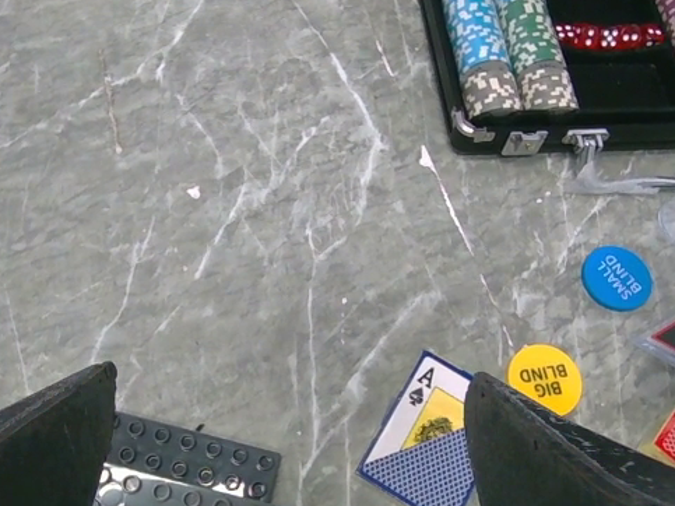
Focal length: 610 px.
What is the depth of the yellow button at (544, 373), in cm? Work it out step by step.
Real size ≈ 4.9 cm
Edge pixels: (514, 355), (580, 395)
Size in pixels = √((580 - 514)² + (395 - 355)²) = 77 px
Distance from the camera = focal length × real size / size in pixels = 610 × 4.9 / 77 = 38.8 cm
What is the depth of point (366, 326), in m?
0.410
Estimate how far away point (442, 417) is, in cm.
36.8
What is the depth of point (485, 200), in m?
0.454
